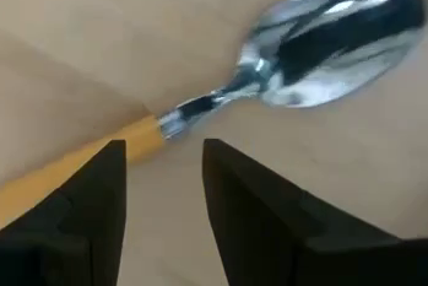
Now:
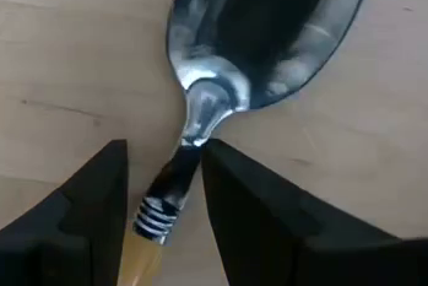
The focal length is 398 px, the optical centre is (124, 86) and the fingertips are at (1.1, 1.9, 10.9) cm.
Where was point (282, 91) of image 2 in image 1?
[302, 100]
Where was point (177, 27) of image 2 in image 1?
[261, 35]
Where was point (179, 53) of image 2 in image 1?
[253, 45]
